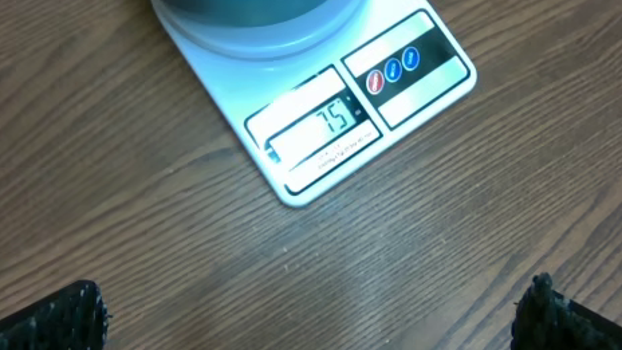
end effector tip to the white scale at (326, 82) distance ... 19.2 centimetres
